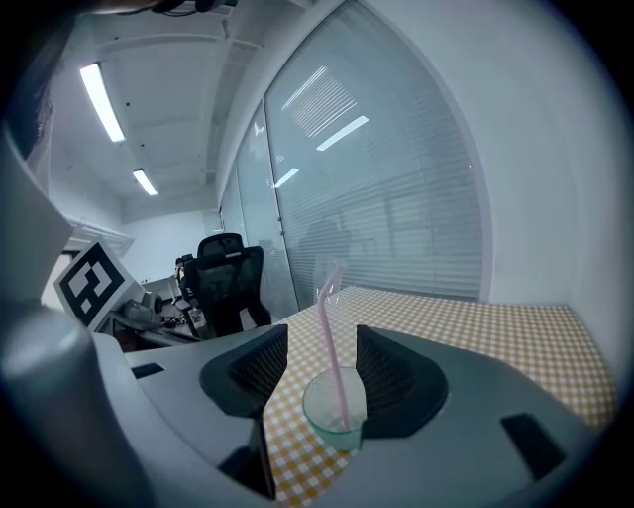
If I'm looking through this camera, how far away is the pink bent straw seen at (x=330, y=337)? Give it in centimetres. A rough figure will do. 16 cm.
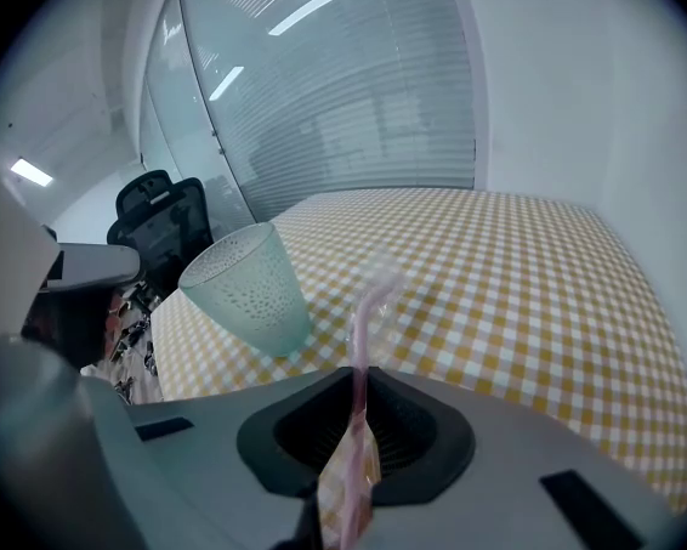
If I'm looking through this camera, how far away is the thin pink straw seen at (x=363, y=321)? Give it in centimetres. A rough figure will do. 11 cm.
